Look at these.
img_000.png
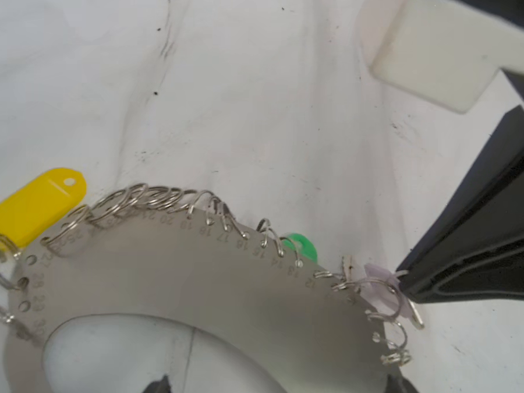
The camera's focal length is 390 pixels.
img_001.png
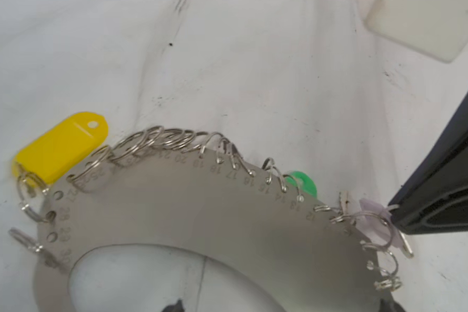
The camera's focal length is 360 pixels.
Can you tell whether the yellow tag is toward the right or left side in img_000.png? Left.
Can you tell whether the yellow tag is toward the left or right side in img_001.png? Left.
